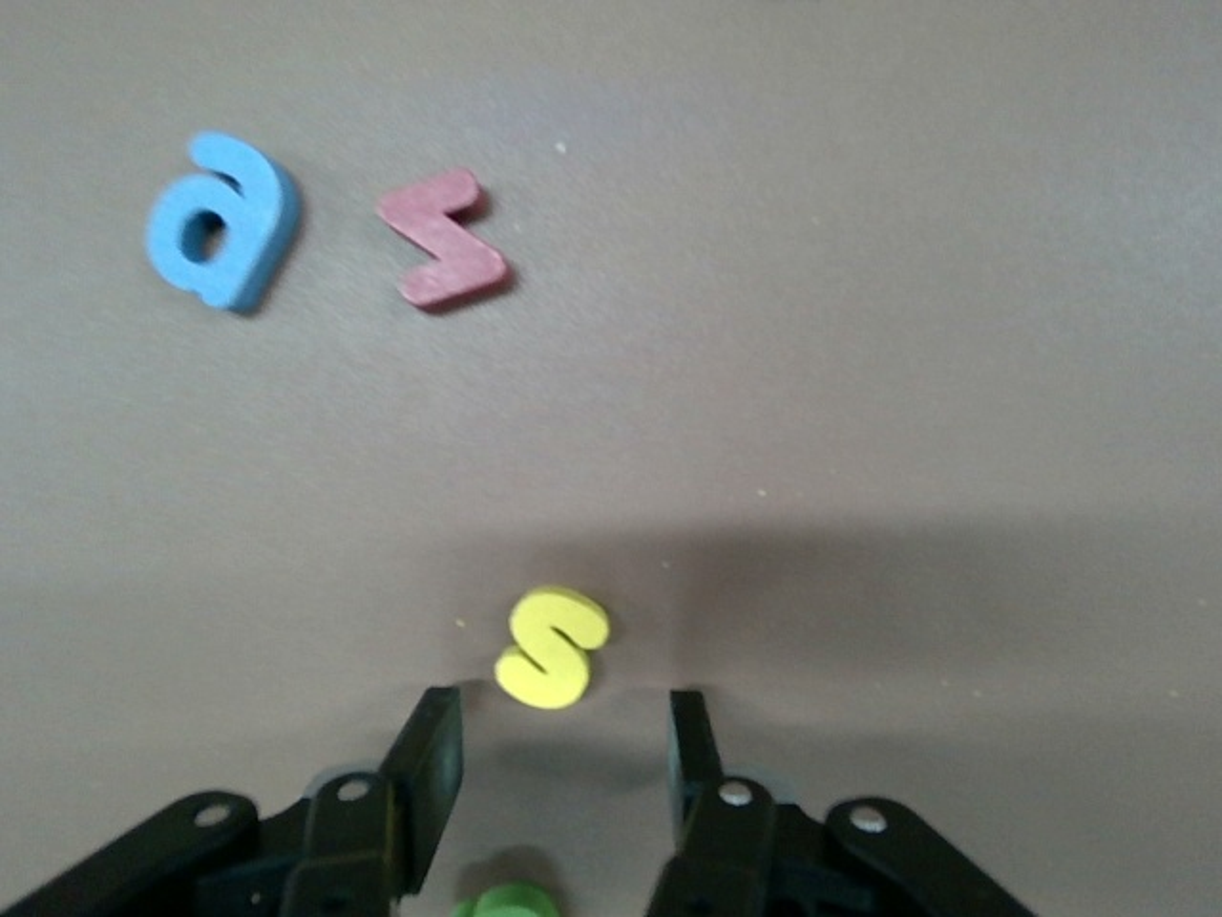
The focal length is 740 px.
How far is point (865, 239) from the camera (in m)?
0.158
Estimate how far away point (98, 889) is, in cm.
9.4
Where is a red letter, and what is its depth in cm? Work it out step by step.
Location: (443, 237)
Opposite edges: (423, 182), (461, 298)
Apparent size = sqrt((461 - 423)^2 + (298 - 182)^2) = 122 px
Real size: about 2.6 cm
Depth = focal length * real size / apparent size = 740 * 2.6 / 122 = 15.8 cm
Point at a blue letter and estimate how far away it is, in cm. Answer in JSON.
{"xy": [220, 218], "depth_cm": 16.2}
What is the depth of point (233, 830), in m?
0.105
